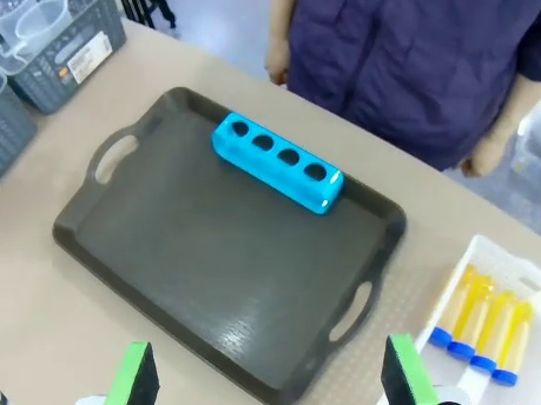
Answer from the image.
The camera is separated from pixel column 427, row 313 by 49 centimeters.
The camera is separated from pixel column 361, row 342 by 48 centimeters.
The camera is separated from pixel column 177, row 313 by 50 centimeters.
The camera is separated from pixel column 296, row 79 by 71 centimeters.
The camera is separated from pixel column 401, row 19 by 48 centimeters.
